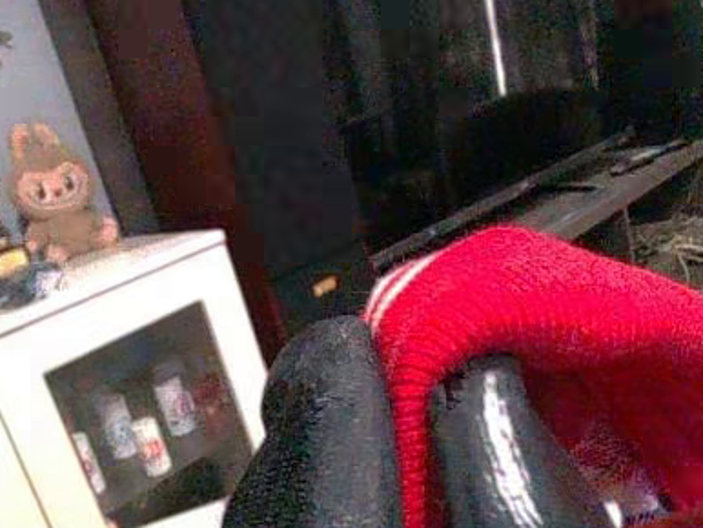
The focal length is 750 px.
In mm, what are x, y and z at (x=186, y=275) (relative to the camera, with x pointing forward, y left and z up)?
(1030, 232, -17)

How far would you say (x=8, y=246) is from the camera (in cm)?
114.5

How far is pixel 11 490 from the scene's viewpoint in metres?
0.866

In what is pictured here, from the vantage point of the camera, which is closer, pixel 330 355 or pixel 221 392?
pixel 330 355

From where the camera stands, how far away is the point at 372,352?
0.262 ft

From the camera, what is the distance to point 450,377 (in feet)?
0.250

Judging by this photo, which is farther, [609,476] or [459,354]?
[609,476]

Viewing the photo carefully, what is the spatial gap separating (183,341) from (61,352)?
0.183 m

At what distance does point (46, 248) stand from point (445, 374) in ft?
4.011

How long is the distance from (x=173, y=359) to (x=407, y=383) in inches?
39.87

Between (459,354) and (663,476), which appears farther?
(663,476)

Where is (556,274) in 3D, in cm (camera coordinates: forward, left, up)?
(8.7, -2.4, -0.1)

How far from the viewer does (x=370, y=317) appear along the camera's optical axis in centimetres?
8.8

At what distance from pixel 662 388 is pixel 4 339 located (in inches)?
35.34

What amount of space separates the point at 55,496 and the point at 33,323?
21.9cm

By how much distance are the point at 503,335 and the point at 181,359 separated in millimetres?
1019

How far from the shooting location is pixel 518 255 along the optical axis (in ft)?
0.294

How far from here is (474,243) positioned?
0.095 metres

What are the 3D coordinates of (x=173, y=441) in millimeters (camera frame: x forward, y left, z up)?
(1058, 260, -259)

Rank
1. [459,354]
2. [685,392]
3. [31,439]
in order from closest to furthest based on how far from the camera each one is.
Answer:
[459,354] < [685,392] < [31,439]

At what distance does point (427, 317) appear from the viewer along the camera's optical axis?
7.8 centimetres

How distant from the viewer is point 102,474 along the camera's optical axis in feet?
3.148

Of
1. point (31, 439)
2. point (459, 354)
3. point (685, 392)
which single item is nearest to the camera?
point (459, 354)
